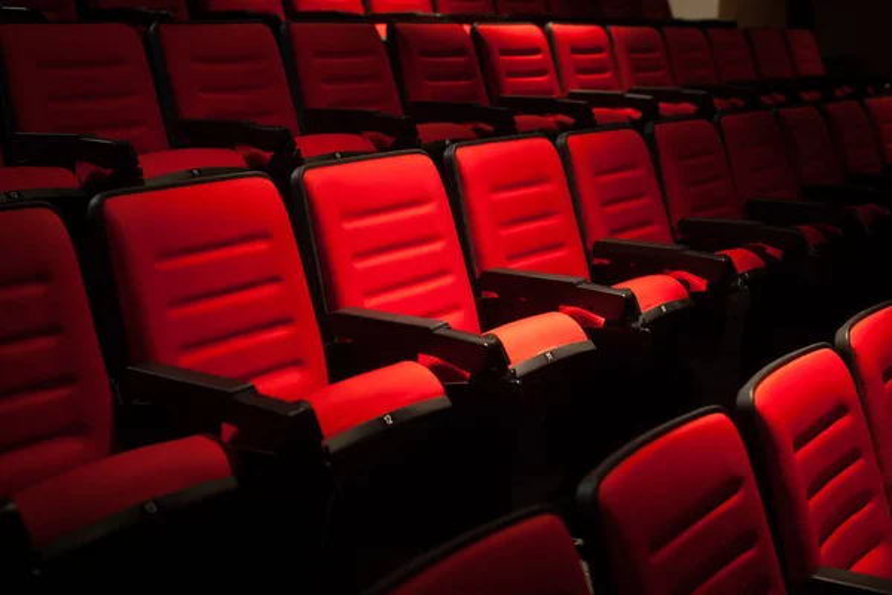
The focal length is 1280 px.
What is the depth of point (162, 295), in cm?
275.5
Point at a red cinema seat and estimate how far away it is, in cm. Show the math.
Location: (238, 91)
Edge pixels: (155, 29), (372, 150)
Size in pixels = sqrt((372 - 155)**2 + (150 - 29)**2) = 248 px
Physical size ~ 79.1 cm
Depth = focal length * physical size / size in pixels = 1280 * 79.1 / 248 = 408.3 cm
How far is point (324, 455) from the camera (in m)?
2.460
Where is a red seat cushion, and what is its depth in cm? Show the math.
Location: (118, 485)
Edge pixels: (21, 516), (223, 451)
Size in pixels = sqrt((223 - 21)**2 + (516 - 451)**2) = 212 px
Physical size ~ 37.3 cm
Depth = focal length * physical size / size in pixels = 1280 * 37.3 / 212 = 225.2 cm
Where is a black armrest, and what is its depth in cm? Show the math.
Location: (219, 402)
Edge pixels: (124, 377), (320, 430)
Size in pixels = sqrt((320 - 124)**2 + (430 - 377)**2) = 203 px
Physical size ~ 39.9 cm
Depth = focal length * physical size / size in pixels = 1280 * 39.9 / 203 = 251.6 cm
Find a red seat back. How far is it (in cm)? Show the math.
Location: (216, 284)
Edge pixels: (127, 192), (317, 388)
Size in pixels = sqrt((317 - 127)**2 + (388 - 192)**2) = 273 px
Physical size ~ 61.3 cm
Depth = focal length * physical size / size in pixels = 1280 * 61.3 / 273 = 287.4 cm
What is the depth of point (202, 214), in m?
2.866
